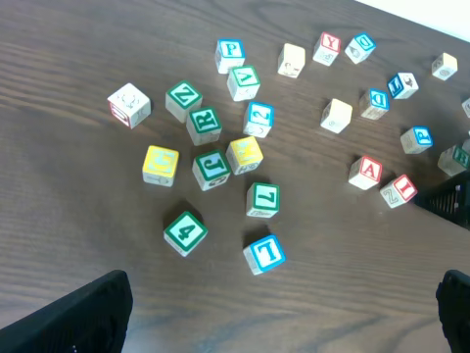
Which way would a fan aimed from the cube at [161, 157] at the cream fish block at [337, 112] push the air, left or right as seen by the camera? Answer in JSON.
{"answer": "right"}
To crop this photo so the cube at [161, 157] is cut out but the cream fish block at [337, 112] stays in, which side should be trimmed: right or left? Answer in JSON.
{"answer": "left"}
